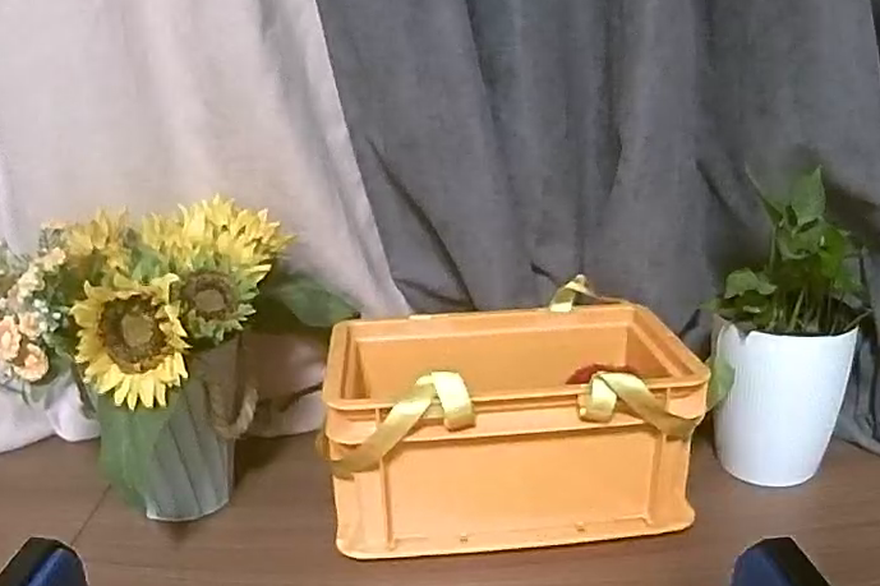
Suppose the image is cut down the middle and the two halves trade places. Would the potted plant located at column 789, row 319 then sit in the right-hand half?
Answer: no
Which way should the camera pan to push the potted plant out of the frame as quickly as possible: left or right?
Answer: left
